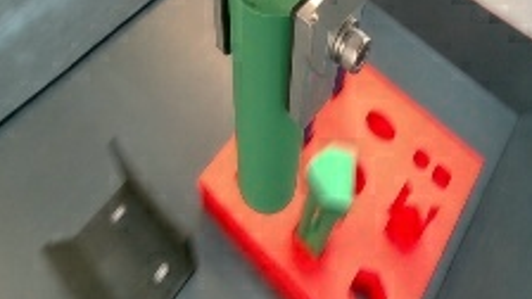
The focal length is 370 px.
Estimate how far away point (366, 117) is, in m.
0.447
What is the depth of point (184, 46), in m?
0.548
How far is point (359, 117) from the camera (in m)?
0.442
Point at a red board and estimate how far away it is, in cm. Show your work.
Location: (362, 297)
Edge pixels: (276, 287), (450, 132)
Apparent span = sqrt((450 - 276)^2 + (287 - 132)^2) = 233 px
Actual span ≈ 24.6 cm
Depth = focal length * actual span / apparent span = 370 * 24.6 / 233 = 39.1 cm
